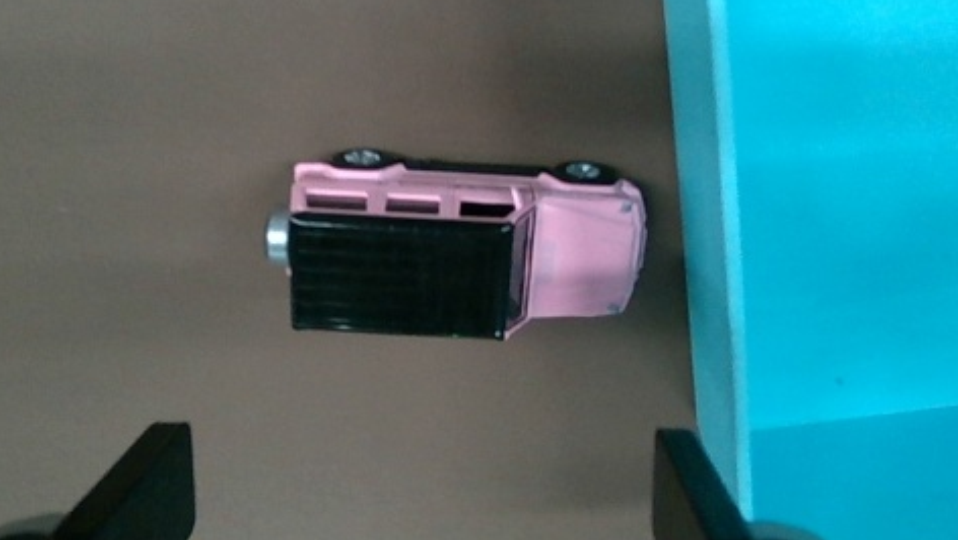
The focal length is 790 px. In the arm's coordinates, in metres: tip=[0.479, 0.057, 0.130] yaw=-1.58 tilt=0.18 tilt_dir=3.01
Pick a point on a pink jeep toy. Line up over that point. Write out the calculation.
Pink jeep toy: pixel (392, 244)
Spot straight below the gripper: (451, 260)
Offset right in the picture ≈ -0.018 m
Offset up in the picture ≈ 0.006 m
Picture right, in the arm's axes = (cos(yaw), sin(yaw)) = (cos(-1.58), sin(-1.58)) = (-0.009, -1.000)
Picture up, in the arm's axes = (-sin(yaw), cos(yaw)) = (1.000, -0.009)
Move = offset right × picture right + offset up × picture up = -0.018 × (-0.009, -1.000) + 0.006 × (1.000, -0.009) = (0.006, 0.018) m
Target = tip + move = (0.479, 0.057) + (0.006, 0.018) = (0.485, 0.075) m
Length of the move = √(0.006² + 0.018²) = 0.019 m
Lined up to begin with (within 0.02 m)? 0.019 < 0.02, so yes
